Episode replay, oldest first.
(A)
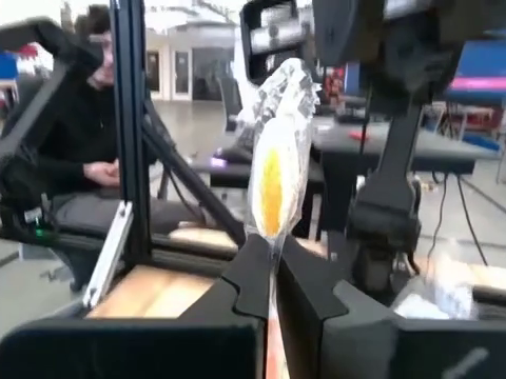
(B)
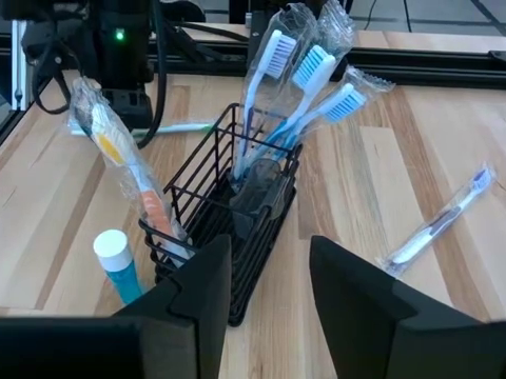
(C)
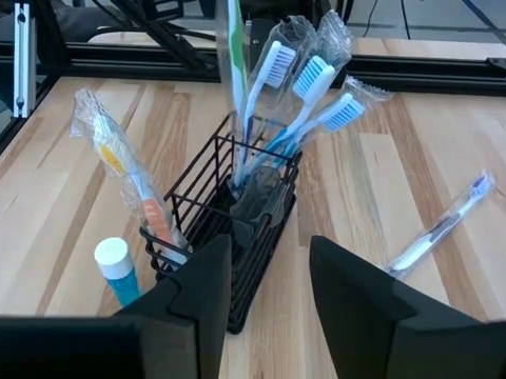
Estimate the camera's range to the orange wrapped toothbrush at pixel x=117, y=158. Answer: Somewhere near 16.3 cm.
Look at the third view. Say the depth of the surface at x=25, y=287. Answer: It's 29.5 cm away.
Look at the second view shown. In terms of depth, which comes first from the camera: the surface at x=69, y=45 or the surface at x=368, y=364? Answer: The surface at x=368, y=364, I think.
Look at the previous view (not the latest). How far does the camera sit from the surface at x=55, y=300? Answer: Maybe 28.4 cm.
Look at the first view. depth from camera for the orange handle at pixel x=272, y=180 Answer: I'd estimate 10.1 cm.
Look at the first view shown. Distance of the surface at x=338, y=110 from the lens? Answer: Somewhere near 130.2 cm.
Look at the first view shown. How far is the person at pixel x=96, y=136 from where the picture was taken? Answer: The camera is 121.2 cm from the person at pixel x=96, y=136.
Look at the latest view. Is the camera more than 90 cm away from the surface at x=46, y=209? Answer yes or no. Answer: no
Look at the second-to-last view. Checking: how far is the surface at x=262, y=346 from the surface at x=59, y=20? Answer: Close to 32.5 cm.
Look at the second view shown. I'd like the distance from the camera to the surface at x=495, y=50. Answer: I'd say 56.0 cm.
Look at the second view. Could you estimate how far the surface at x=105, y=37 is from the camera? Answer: The surface at x=105, y=37 sits about 29.7 cm away.
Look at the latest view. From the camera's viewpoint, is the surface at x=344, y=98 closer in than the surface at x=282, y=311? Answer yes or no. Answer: yes
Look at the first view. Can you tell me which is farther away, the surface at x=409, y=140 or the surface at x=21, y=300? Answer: Looks like the surface at x=21, y=300.
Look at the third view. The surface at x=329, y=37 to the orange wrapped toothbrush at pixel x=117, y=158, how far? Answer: Close to 13.5 cm.
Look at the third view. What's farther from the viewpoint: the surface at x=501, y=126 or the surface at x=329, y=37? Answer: The surface at x=501, y=126, I'd say.
